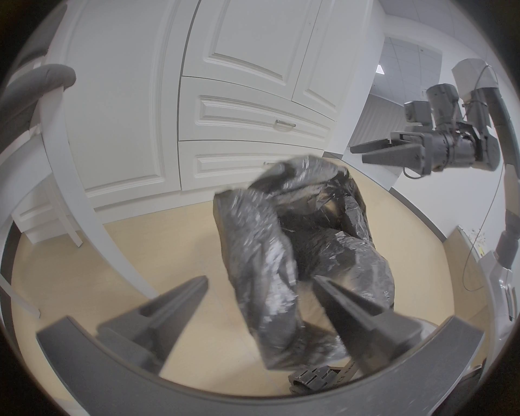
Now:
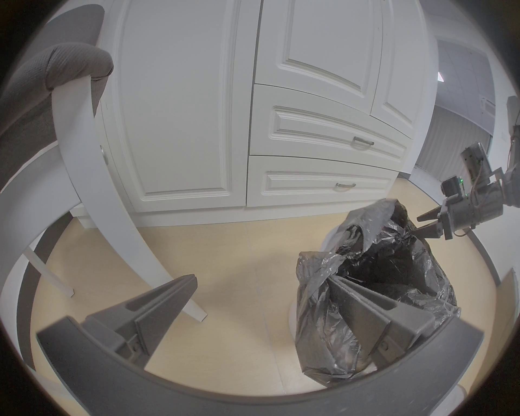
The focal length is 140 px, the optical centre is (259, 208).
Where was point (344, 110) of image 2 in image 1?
[266, 97]
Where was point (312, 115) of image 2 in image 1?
[235, 102]
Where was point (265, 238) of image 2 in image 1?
[204, 218]
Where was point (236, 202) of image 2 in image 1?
[171, 187]
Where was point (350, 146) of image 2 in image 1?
[272, 128]
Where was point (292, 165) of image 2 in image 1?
[219, 148]
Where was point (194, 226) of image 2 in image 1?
[135, 217]
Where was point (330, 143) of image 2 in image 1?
[254, 126]
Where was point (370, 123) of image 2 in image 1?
[292, 108]
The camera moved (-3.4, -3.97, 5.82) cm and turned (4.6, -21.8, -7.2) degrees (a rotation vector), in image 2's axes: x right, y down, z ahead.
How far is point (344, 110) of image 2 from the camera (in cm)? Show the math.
In image 1: (266, 97)
Lens distortion: too large to triangulate
Depth ≈ 32.3 cm
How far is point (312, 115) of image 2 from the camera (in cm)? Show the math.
In image 1: (235, 102)
Lens distortion: too large to triangulate
Depth ≈ 32.7 cm
